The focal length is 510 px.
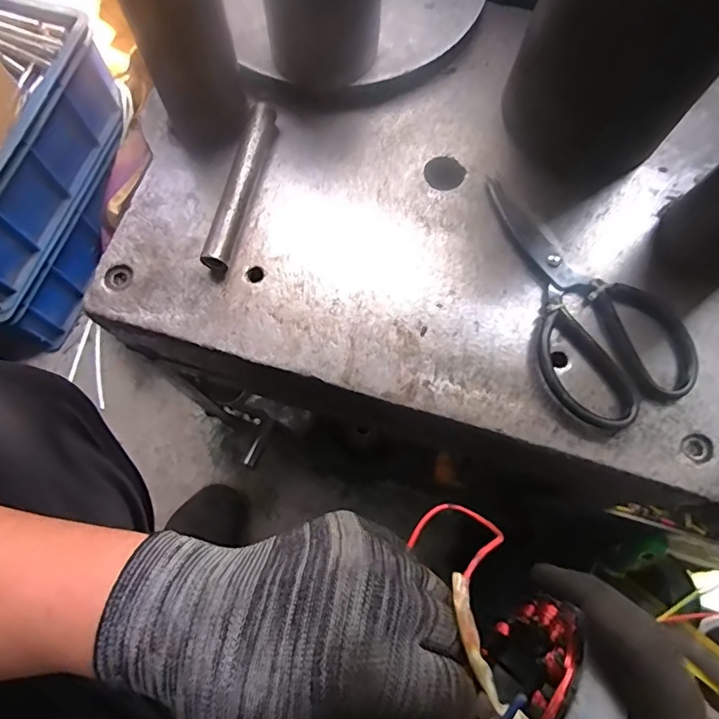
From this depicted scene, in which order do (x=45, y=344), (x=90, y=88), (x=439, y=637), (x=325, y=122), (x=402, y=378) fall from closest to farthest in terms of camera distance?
(x=439, y=637) < (x=402, y=378) < (x=325, y=122) < (x=90, y=88) < (x=45, y=344)

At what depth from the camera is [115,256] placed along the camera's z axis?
1.222 feet

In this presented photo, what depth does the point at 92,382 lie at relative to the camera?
0.79 m

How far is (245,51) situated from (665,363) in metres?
0.40

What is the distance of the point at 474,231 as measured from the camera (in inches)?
15.31

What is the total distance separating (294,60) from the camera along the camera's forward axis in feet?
1.27

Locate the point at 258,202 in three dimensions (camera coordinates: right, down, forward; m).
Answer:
(-0.078, -0.122, 0.386)

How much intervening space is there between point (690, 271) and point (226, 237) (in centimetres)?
32.2

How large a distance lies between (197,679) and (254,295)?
24.1cm

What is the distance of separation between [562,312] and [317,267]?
0.587 feet

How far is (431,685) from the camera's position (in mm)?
188

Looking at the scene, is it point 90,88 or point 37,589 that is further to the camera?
point 90,88

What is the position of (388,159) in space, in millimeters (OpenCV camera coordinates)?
(23, -160, 403)

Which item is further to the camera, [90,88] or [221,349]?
[90,88]

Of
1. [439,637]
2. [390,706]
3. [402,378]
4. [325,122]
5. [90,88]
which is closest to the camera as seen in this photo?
[390,706]

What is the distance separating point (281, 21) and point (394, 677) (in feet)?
1.34

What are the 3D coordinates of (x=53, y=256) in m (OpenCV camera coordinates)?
(-0.443, -0.150, 0.716)

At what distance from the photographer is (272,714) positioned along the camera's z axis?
183mm

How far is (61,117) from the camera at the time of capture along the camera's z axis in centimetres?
65.0

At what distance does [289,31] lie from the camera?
37.0 cm

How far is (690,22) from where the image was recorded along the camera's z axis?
293 millimetres

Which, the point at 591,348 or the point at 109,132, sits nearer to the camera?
the point at 591,348

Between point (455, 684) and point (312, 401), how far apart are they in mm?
309
